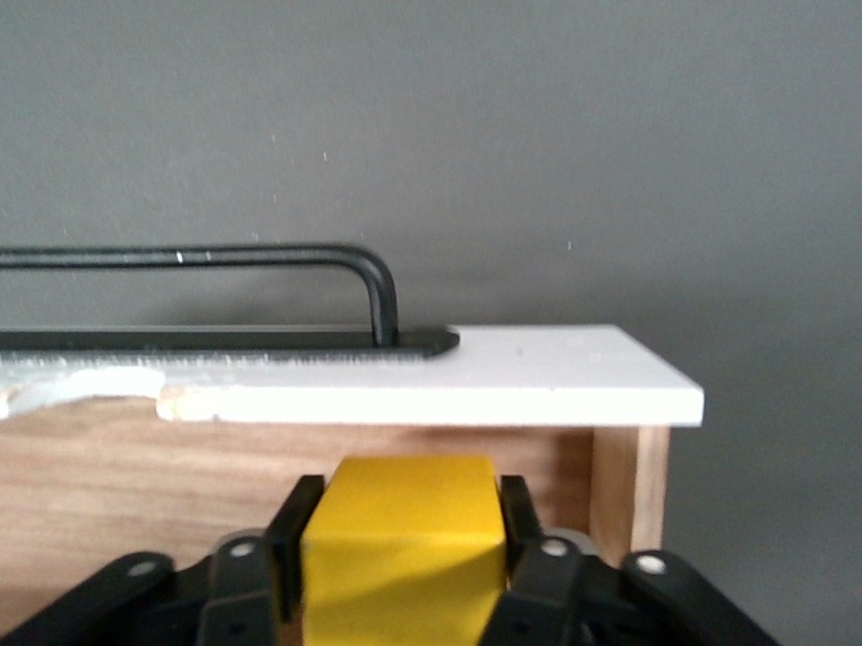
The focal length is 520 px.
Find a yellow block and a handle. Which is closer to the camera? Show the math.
Yellow block: at (406, 534), depth ~ 11.4 cm
Handle: at (348, 256), depth ~ 18.3 cm
Compare the depths: 11.4 < 18.3
Answer: yellow block
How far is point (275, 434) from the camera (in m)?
0.285
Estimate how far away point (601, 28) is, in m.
0.281
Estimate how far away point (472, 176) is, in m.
0.300
